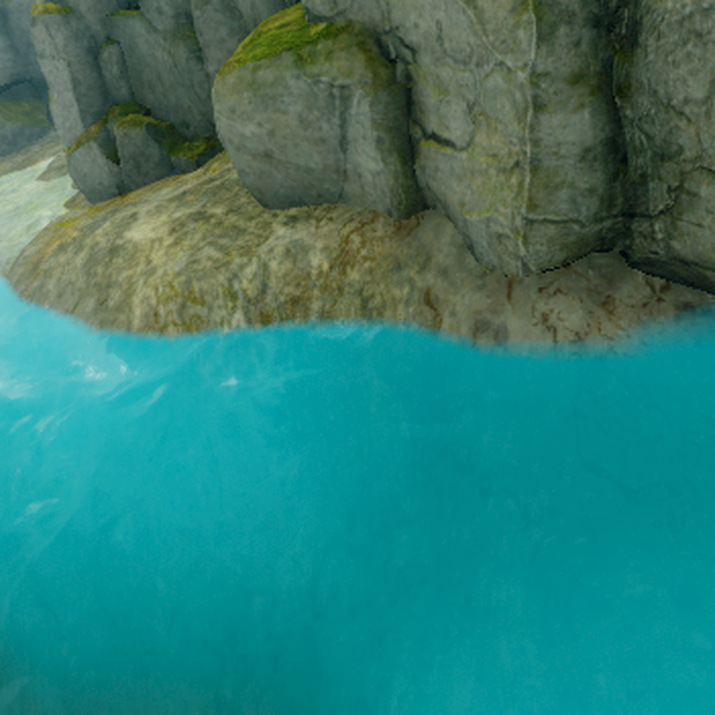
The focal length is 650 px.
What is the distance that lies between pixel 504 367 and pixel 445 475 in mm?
1684

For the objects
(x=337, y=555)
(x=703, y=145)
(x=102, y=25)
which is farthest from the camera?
(x=102, y=25)

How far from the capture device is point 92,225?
47.1ft

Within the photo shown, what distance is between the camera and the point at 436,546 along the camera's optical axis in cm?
886

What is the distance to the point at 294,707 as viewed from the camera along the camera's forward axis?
9.62 m

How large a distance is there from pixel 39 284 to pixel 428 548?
10097 millimetres

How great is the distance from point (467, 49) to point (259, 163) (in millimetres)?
4462

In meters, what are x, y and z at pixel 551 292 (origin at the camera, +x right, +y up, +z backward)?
(2.44, 0.87, -8.37)

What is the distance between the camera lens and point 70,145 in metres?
16.5

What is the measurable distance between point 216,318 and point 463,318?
4.23 metres

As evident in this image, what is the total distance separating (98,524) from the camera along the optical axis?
11.0 meters

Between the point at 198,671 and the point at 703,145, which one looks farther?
the point at 198,671

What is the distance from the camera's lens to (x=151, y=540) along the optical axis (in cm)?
1065

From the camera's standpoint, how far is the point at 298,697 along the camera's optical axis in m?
9.58

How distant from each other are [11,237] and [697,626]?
17.4 meters

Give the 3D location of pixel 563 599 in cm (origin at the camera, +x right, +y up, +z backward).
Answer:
(219, -256, -749)

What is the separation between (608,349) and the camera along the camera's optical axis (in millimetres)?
7972

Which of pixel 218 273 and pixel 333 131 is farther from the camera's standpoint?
pixel 218 273

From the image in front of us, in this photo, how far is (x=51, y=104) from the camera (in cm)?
1599

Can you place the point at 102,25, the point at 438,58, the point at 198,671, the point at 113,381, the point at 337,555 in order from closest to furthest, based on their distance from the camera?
the point at 438,58 → the point at 337,555 → the point at 198,671 → the point at 113,381 → the point at 102,25

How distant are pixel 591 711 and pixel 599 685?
25cm

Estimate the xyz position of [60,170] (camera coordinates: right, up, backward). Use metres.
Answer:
(-10.64, 6.72, -22.14)

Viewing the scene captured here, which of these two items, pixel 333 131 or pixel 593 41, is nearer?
pixel 593 41
